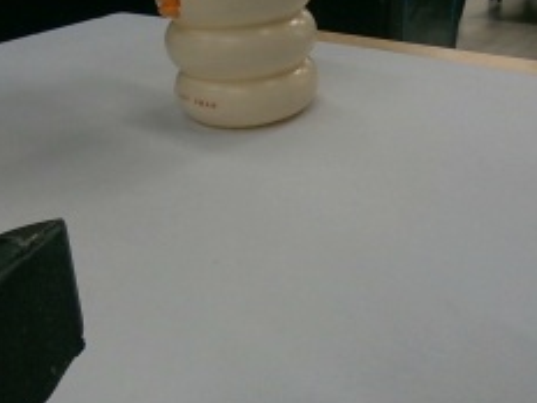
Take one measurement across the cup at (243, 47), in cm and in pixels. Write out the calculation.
Physical size ≈ 9.2 cm
Opposite edges: (167, 47), (311, 47)
Apparent size = 311 - 167 = 144 px
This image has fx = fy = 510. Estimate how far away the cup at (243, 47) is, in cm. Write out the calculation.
Depth = focal length · physical size / apparent size = 510 · 9.2 / 144 = 32.6 cm
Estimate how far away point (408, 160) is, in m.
0.289
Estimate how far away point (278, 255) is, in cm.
22.5
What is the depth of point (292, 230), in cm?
24.1
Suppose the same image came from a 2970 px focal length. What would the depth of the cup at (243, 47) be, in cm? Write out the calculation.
Depth = focal length · physical size / apparent size = 2970 · 9.2 / 144 = 189.7 cm
